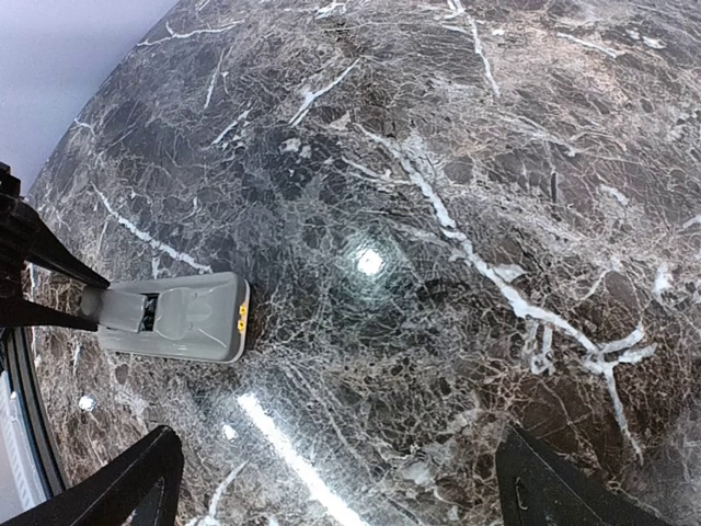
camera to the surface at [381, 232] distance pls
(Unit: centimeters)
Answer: The surface at [381, 232] sits about 18.8 cm away.
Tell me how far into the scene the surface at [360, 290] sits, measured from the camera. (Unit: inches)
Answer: It's about 7.2 in away.
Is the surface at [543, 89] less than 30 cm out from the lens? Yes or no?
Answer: Yes
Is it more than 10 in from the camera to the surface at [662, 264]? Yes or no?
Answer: No
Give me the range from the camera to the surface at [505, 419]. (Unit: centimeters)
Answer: I'd estimate 13.6 cm.
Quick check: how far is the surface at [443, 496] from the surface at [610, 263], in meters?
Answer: Roughly 0.125 m in a straight line.
